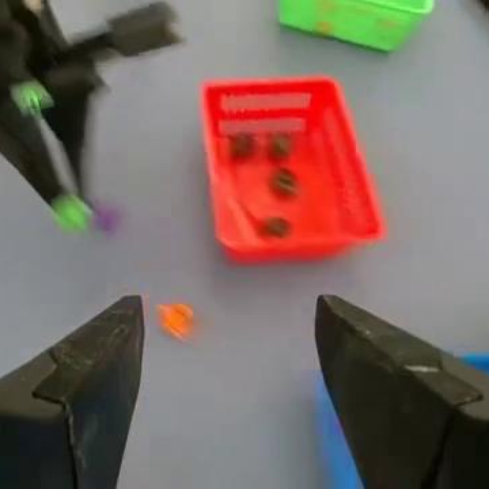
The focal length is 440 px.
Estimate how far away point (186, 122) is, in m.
0.418
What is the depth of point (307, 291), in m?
0.340
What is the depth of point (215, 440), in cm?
29.0
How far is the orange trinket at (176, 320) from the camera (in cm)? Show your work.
True size ≈ 2.6 cm
Edge pixels: (159, 322), (194, 319)
Size in the image = sqrt((194 - 159)^2 + (322 - 319)^2) = 35 px
Distance from the camera = focal length * true size / size in the image = 440 * 2.6 / 35 = 32.7 cm
